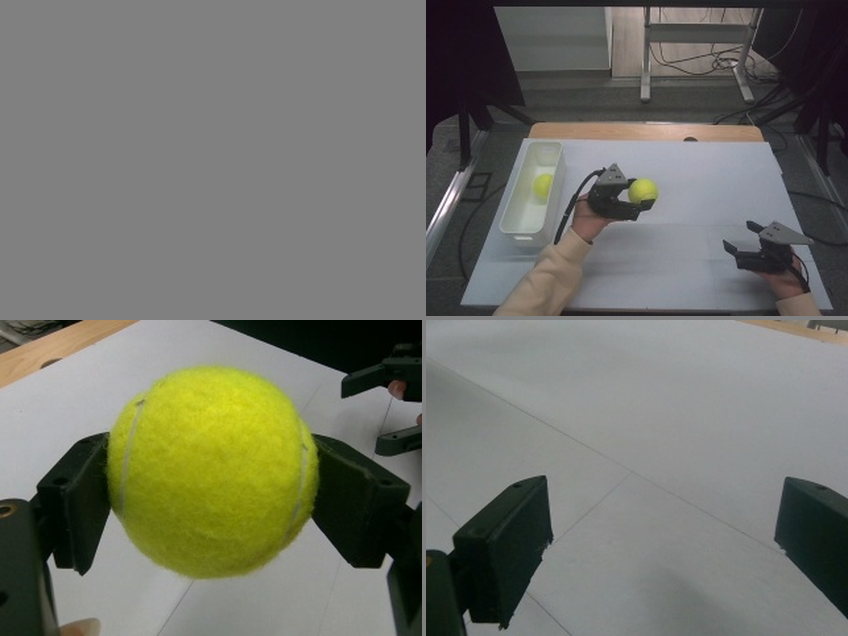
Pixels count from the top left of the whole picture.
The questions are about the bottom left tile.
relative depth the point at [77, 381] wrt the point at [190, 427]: 279 mm.
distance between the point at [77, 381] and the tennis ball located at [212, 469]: 346 mm.
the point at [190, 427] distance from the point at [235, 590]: 182 mm.
